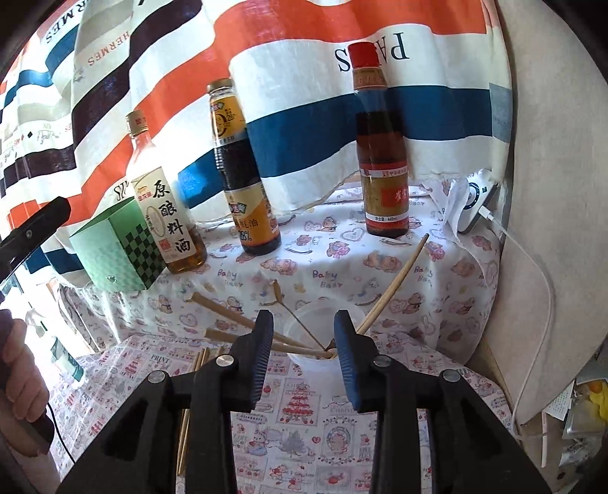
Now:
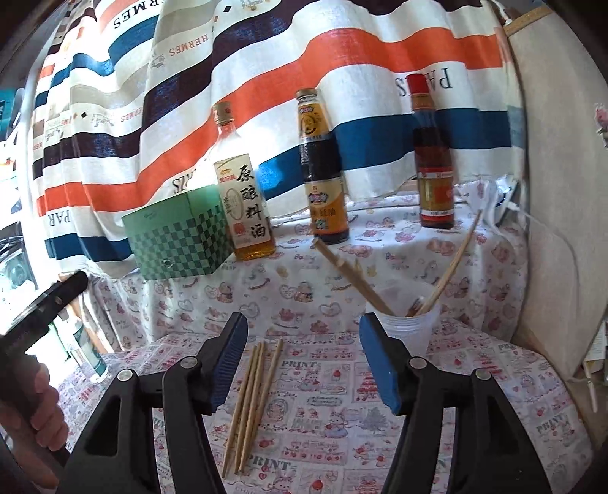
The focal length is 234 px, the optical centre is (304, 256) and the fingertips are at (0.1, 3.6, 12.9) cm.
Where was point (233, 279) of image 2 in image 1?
[168, 293]
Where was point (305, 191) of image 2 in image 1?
[226, 198]
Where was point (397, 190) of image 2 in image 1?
[336, 188]
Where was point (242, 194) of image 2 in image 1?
[161, 210]
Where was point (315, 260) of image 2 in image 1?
[238, 277]
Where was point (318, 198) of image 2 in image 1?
[237, 209]
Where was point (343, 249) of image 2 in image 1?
[265, 265]
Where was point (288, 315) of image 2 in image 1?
[224, 325]
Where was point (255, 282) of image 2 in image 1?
[187, 295]
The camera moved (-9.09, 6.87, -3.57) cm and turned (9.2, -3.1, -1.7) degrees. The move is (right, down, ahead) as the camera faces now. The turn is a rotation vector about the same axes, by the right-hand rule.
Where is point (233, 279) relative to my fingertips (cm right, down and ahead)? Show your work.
In image 1: (168, 293)
Lens distortion: too large to triangulate
Depth by eye ~ 36.5 cm
Right of the camera ~ -11.5 cm
Down from the camera ~ 3.8 cm
From the fingertips = (right, down, depth) - fingertips = (-11.5, 3.8, 36.5) - (0.1, 3.6, 12.9) = (-11.6, 0.2, 23.6) cm
Between the fingers? no
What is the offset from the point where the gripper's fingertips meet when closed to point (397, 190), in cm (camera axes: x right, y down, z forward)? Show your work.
In image 1: (336, 188)
Lens distortion: too large to triangulate
Depth by eye ~ 30.4 cm
Right of the camera ~ 13.3 cm
Down from the camera ~ -9.4 cm
From the fingertips = (right, down, depth) - fingertips = (13.3, -9.4, 30.4) - (0.1, 3.6, 12.9) = (13.2, -13.0, 17.5) cm
Between the fingers? no
